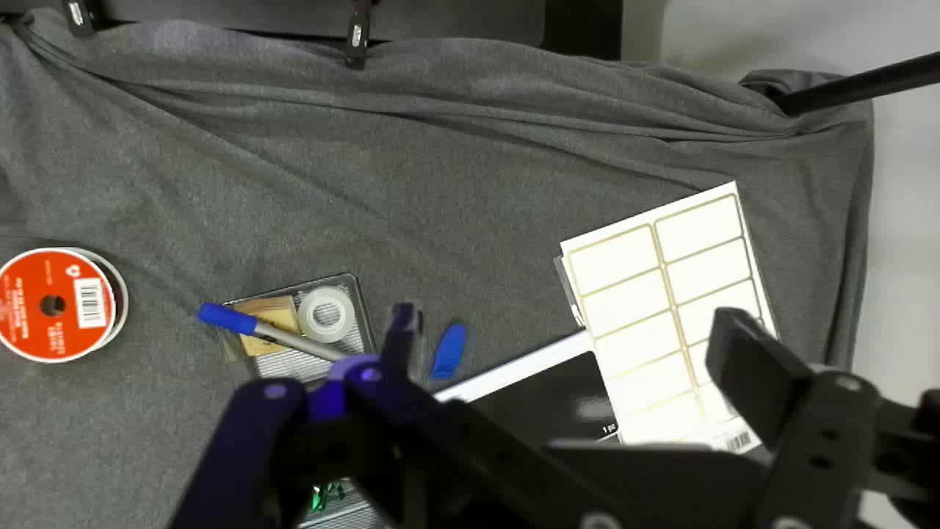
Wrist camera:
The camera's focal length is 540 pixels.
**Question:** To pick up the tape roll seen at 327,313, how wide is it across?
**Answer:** ~52 millimetres

